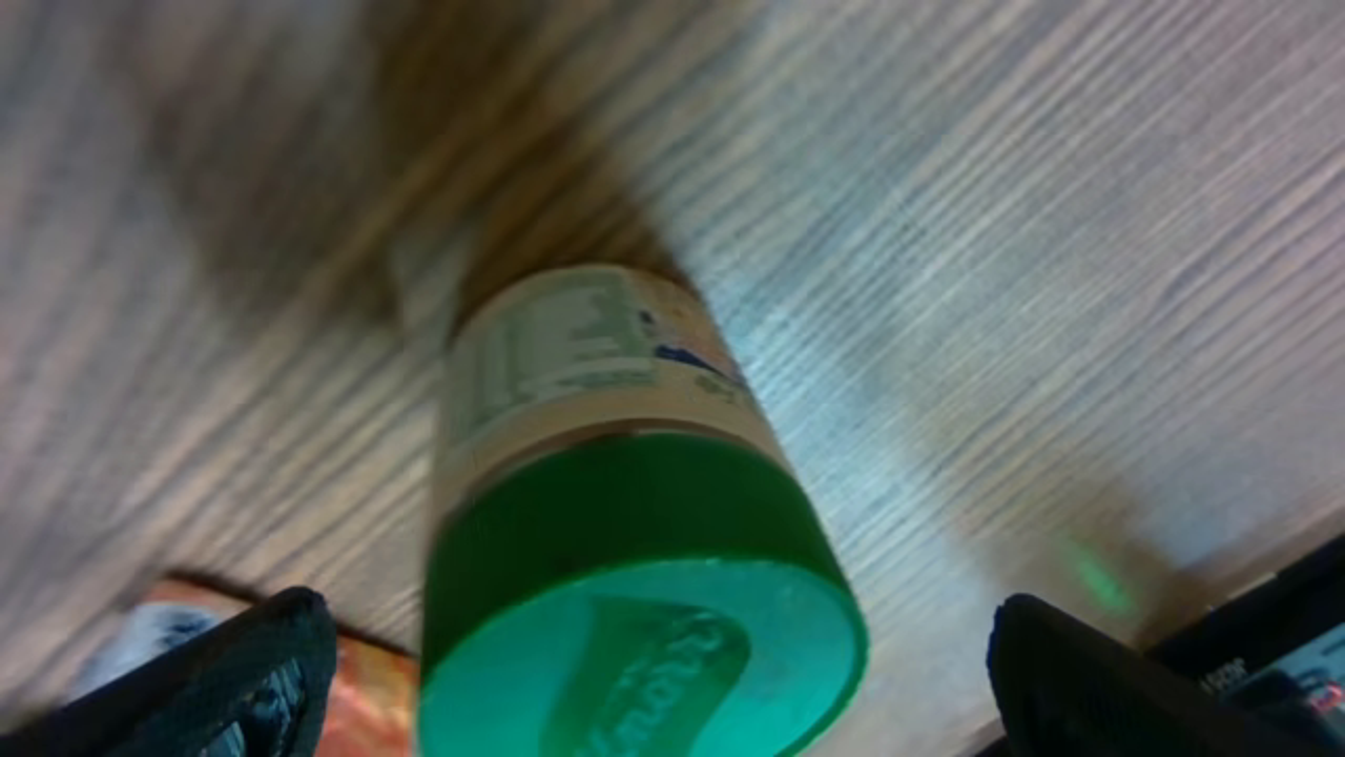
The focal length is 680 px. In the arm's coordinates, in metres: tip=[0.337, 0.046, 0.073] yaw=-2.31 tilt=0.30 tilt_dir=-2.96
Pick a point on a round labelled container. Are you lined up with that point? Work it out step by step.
Round labelled container: pixel (646, 621)
Going straight down, the gripper lands at: (665, 626)
Gap right in the image ≈ -0.004 m
Gap up in the image ≈ 0.009 m
Image right, in the arm's axes = (cos(yaw), sin(yaw)) = (cos(-2.31), sin(-2.31)) = (-0.674, -0.739)
Image up, in the arm's axes = (-sin(yaw), cos(yaw)) = (0.739, -0.674)
Move = gap right * image right + gap up * image up = -0.004 * (-0.674, -0.739) + 0.009 * (0.739, -0.674) = (0.009, -0.003) m
New position = tip + move = (0.337, 0.046) + (0.009, -0.003) = (0.346, 0.043) m
Length of the move = sqrt(0.009^2 + (-0.003)^2) = 0.009 m
Lined up (within 0.02 m)? 0.009 < 0.02, so yes
